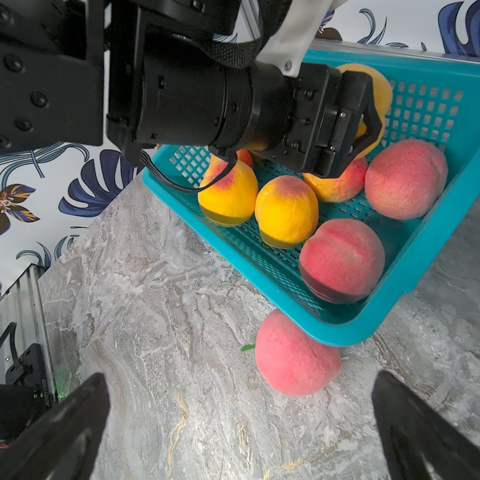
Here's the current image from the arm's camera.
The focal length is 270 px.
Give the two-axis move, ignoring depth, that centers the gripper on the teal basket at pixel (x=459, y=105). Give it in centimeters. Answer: Right 20.2 centimetres, up 7.6 centimetres.
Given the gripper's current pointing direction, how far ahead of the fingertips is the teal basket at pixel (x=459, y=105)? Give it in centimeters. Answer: Around 21.7 centimetres.
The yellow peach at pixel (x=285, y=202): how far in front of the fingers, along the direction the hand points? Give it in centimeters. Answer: Around 21.9 centimetres.
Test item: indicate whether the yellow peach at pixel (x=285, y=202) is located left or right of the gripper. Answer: Right.
